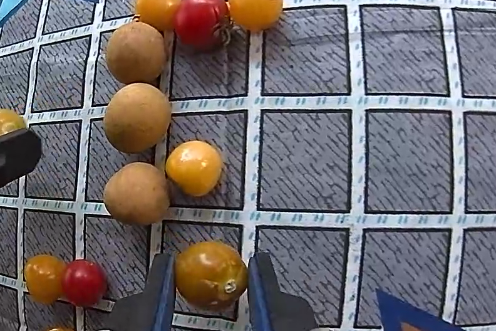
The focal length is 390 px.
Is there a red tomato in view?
yes
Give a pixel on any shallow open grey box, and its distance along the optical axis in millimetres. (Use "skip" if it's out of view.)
skip
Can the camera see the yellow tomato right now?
yes
